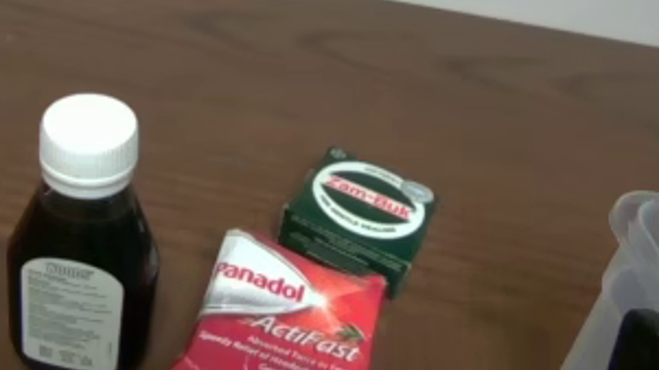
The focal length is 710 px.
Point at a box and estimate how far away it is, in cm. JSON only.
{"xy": [355, 217], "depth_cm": 33.1}
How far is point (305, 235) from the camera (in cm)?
33.2
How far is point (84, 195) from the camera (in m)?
0.219
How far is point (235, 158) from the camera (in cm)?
39.9
